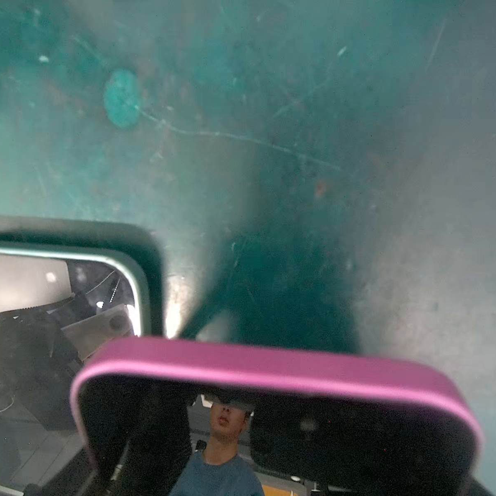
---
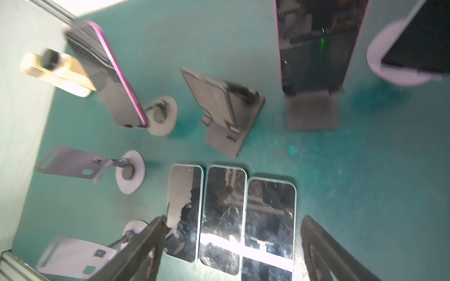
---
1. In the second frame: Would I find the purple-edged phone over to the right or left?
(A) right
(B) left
(B)
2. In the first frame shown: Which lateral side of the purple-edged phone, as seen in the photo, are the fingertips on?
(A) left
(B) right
(A)
